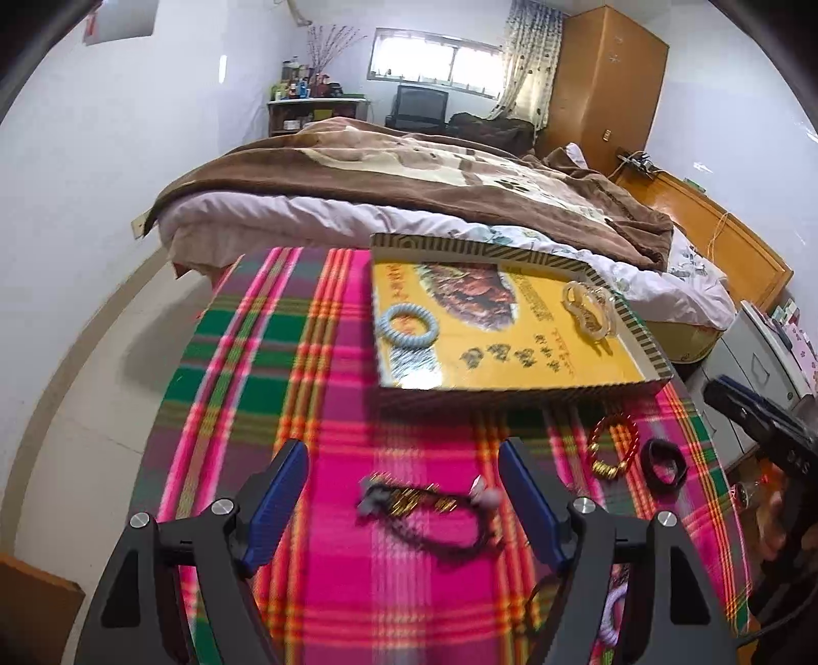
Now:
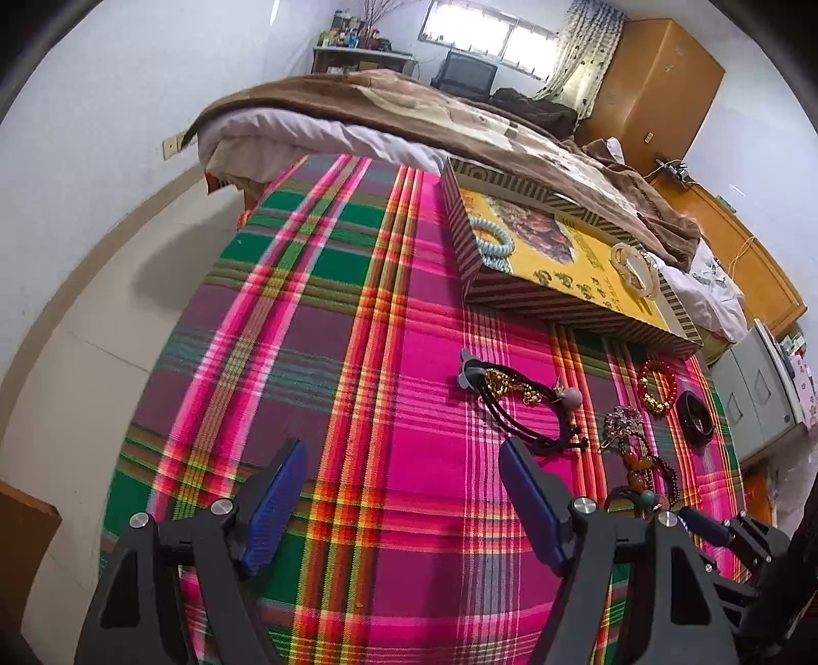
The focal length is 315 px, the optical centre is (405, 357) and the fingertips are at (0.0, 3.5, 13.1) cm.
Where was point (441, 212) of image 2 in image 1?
[365, 302]
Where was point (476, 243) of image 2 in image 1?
[380, 355]
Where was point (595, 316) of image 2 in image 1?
[527, 397]
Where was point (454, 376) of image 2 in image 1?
[359, 502]
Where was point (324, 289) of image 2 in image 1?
[247, 424]
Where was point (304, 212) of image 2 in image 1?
[233, 334]
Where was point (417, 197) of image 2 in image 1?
[342, 289]
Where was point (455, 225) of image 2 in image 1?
[373, 323]
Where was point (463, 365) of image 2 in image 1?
[366, 492]
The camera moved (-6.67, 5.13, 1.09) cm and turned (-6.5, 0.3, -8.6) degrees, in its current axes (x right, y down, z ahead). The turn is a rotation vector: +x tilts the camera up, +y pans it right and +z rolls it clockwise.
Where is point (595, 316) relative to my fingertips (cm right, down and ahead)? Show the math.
Same point in image 1: (527, 397)
Lens distortion: too large to triangulate
Depth by eye ≈ 21.9 cm
Right of the camera ≈ 15.3 cm
Down from the camera ≈ -3.3 cm
Offset = (right, down, depth) - fingertips = (15.3, -3.3, 21.9) - (0.0, 3.5, 13.1) = (15.3, -6.8, 8.8) cm
Between the fingers? no
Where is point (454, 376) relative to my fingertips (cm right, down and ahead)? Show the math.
Same point in image 1: (359, 502)
Lens distortion: small
Corrected for the turn = (359, 502) rotated by (6.5, -0.3, 8.6) degrees = (342, 453)
Parallax in x = 342 - 454 = -112 px
Pixels from centre = 342 - 405 = -63 px
Depth = (focal length · move right - pixels from centre · move ahead) / parallax = (315 · (-6.67) - (-63) · 1.09) / (-112) = (-2101.05 - (-68.67)) / (-112) = -2032.38 / (-112) = 18.1 cm
Right of the camera = (x - centre x) · depth / focal length = (454 - 405) · 18.1 / 315 = 2.8 cm
Down from the camera = (y - centre y) · depth / focal length = (376 - 357) · 18.1 / 315 = 1.1 cm
Offset = (right, down, depth) - fingertips = (2.8, 1.1, 18.1) - (0.0, 3.5, 13.1) = (2.8, -2.4, 5.0) cm
Between the fingers? no
